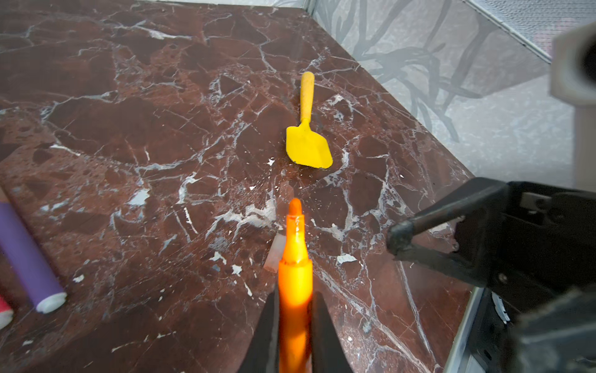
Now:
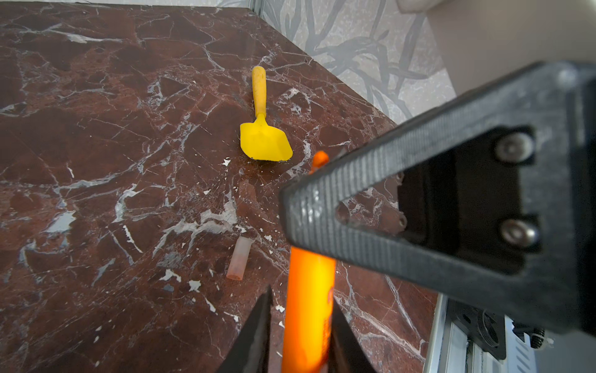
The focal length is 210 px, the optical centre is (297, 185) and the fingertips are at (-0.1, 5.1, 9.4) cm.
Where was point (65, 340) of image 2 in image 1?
[139, 294]
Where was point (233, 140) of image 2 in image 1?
[278, 142]
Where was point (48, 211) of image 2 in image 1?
[130, 186]
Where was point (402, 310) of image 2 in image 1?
[421, 331]
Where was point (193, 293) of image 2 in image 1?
[235, 276]
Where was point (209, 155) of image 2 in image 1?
[257, 153]
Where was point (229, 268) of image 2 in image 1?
[266, 260]
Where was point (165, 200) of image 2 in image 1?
[218, 190]
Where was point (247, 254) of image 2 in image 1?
[282, 250]
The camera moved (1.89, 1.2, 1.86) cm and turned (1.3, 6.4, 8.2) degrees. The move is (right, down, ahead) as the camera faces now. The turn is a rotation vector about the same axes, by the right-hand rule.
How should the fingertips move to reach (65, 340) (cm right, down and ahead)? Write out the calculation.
In image 1: (139, 294)
Lens distortion: small
With the camera's turn undone = (139, 294) rotated by (-1.3, -6.4, -8.2) degrees = (116, 337)
Parallax in x = 116 - 65 = 51 px
Pixels from centre = 116 - 297 = -181 px
Depth = (focal length * move right - pixels from centre * move ahead) / parallax = (210 * 1.89 - (-181) * 1.86) / 51 = (396.9 - (-336.66)) / 51 = 733.56 / 51 = 14.4 cm
Right of the camera ~ -16.0 cm
Down from the camera ~ 10.0 cm
Offset = (right, down, depth) - fingertips = (-16.0, 10.0, 14.4) - (-0.1, 5.1, 9.4) = (-15.9, 4.9, 5.0) cm
Would closing now pinch that exact spot? no
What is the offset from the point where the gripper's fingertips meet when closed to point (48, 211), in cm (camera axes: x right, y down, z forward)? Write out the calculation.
In image 1: (130, 186)
Lens distortion: small
With the camera's turn undone = (130, 186) rotated by (-1.3, -6.4, -8.2) degrees = (90, 219)
Parallax in x = 90 - 48 = 42 px
Pixels from centre = 90 - 297 = -207 px
Depth = (focal length * move right - pixels from centre * move ahead) / parallax = (210 * 1.89 - (-207) * 1.86) / 42 = (396.9 - (-385.02)) / 42 = 781.92 / 42 = 18.6 cm
Right of the camera ~ -22.1 cm
Down from the camera ~ 2.1 cm
Offset = (right, down, depth) - fingertips = (-22.1, 2.1, 18.6) - (-0.1, 5.1, 9.4) = (-22.0, -3.0, 9.2) cm
Would closing now pinch that exact spot? no
